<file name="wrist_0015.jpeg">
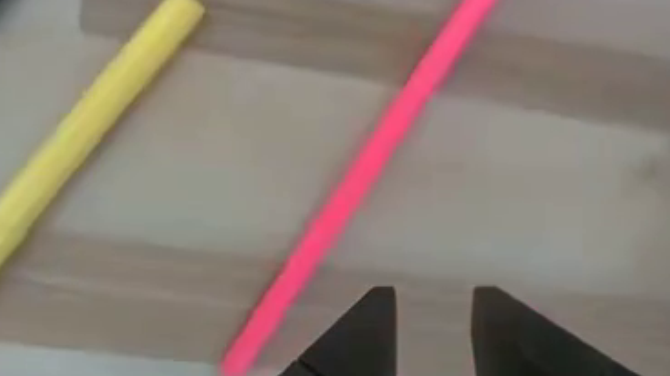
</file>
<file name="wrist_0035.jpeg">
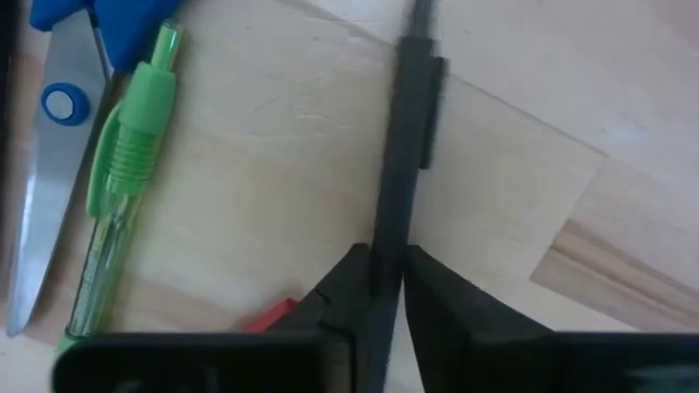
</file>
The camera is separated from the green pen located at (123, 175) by 8.7 centimeters.
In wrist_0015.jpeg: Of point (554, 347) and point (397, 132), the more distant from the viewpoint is point (397, 132).
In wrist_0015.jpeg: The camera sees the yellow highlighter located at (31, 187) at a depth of 15.9 centimeters.
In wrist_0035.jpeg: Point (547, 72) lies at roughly 8.4 centimeters from the camera.
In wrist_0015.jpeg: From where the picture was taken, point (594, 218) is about 17.5 centimeters away.
